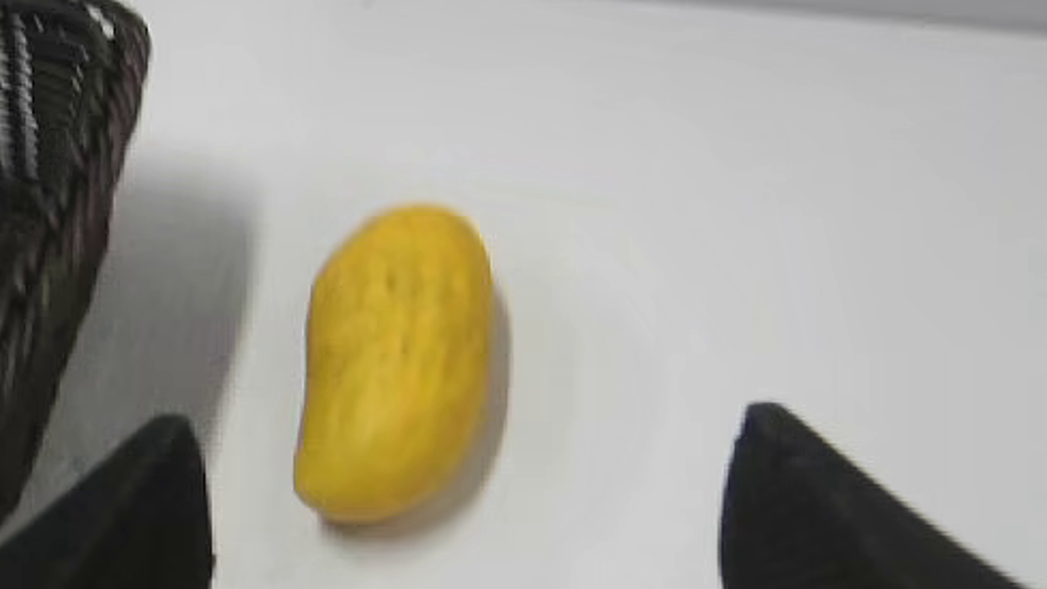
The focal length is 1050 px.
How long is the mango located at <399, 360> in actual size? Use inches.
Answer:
I'd put the mango located at <399, 360> at 4 in.
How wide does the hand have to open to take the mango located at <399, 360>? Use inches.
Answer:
2 in or so.
